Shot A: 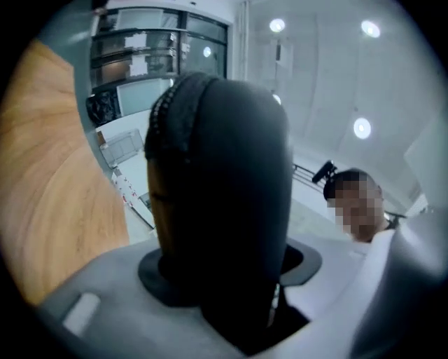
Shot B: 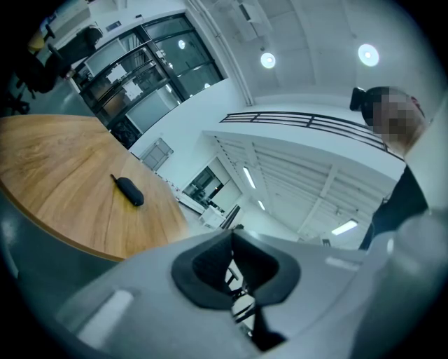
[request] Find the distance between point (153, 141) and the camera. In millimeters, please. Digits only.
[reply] 2524
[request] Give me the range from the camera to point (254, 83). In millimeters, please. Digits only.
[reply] 2982
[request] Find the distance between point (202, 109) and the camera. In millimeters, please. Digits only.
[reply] 2963
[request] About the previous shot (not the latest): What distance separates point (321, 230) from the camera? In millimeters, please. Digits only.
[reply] 1170
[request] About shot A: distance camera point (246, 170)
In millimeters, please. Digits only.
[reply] 43
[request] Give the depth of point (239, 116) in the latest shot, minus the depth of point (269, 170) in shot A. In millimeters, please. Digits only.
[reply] 2956
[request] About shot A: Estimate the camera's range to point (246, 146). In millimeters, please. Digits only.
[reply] 42
